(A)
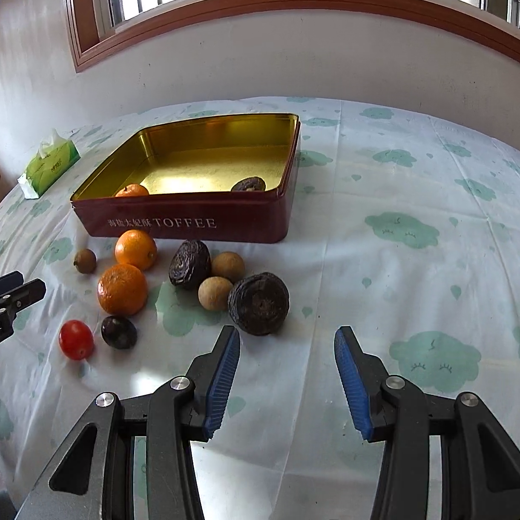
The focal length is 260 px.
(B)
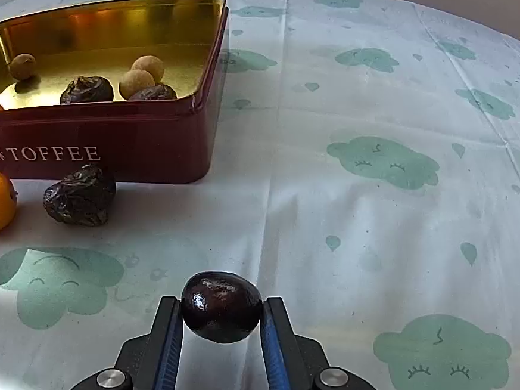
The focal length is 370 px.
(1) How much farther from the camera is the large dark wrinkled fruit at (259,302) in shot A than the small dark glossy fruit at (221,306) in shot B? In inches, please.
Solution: 2 in
